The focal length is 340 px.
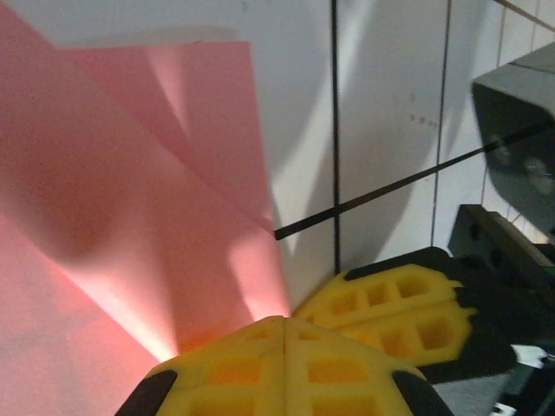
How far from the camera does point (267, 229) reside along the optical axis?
4.37 inches

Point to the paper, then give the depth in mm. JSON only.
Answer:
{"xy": [130, 217], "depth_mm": 79}

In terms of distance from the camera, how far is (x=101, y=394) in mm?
82

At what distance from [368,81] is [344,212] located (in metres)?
0.054

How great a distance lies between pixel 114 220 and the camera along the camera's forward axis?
0.251ft

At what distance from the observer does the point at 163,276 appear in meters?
0.087

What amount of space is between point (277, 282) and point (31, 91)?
8.6 cm

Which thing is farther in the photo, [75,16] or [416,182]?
[416,182]

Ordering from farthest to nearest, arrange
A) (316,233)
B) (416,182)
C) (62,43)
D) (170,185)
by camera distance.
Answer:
(416,182)
(316,233)
(170,185)
(62,43)

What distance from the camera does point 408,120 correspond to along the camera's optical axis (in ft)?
0.546

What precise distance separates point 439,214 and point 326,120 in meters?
0.132

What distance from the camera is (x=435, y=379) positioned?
0.089 meters

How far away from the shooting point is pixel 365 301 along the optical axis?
122mm

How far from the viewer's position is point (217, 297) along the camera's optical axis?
10.1 centimetres

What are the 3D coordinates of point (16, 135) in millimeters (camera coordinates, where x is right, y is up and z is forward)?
(-47, 14, 62)

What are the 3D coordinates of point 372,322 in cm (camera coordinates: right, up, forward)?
(3.1, -3.7, 11.1)

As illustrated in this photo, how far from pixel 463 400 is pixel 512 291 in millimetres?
38

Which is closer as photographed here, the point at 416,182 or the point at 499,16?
the point at 416,182
